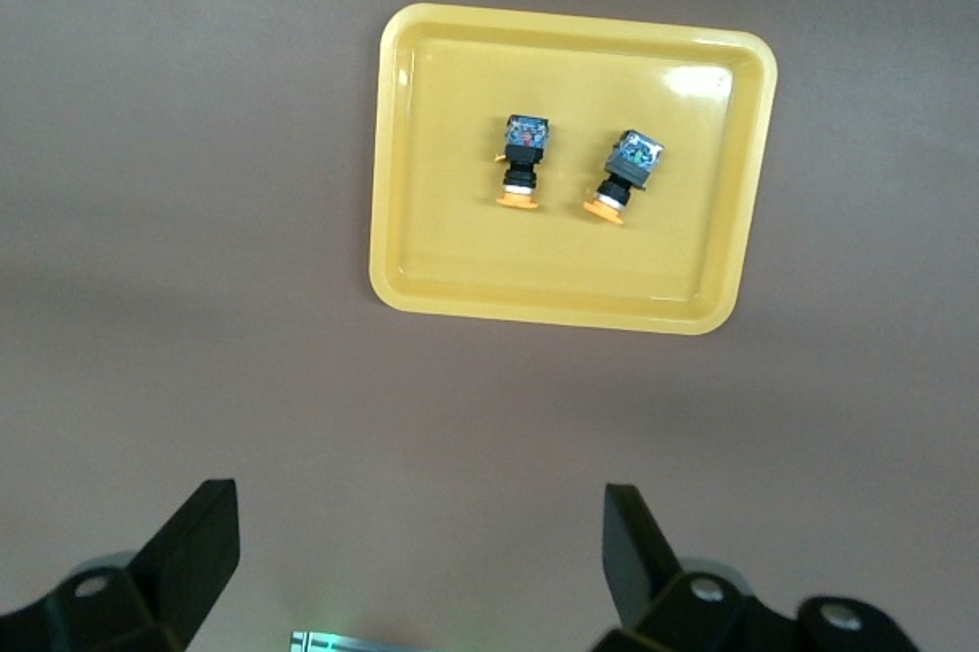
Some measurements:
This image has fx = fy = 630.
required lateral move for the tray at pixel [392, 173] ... left
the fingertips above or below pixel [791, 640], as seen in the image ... above
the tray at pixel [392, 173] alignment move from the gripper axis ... left 5.3 cm, up 10.1 cm
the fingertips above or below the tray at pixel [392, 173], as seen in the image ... below
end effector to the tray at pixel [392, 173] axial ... 40.6 cm
